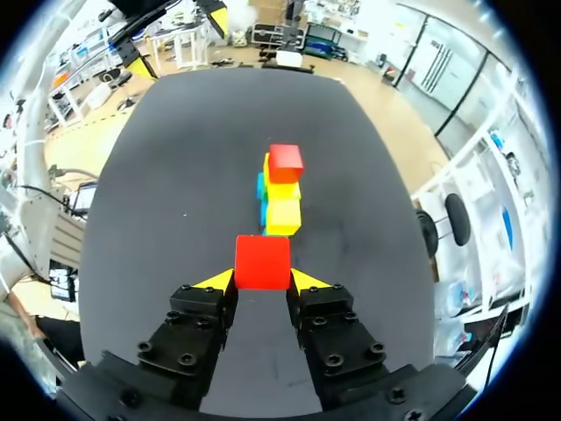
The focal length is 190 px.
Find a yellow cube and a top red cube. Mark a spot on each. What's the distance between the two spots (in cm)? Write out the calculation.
Yellow cube: at (283, 212), depth: about 18.1 cm
Top red cube: at (285, 160), depth: about 17.5 cm
Gap across the image: about 5.1 cm
Depth gap = 18.1 - 17.5 = 0.6 cm
Distance = sqrt(gap across the image^2 + depth gap^2) = sqrt(5.1^2 + 0.6^2) = 5.1 cm
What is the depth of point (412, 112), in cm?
202.4
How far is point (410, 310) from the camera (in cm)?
22.0
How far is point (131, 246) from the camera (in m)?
0.222
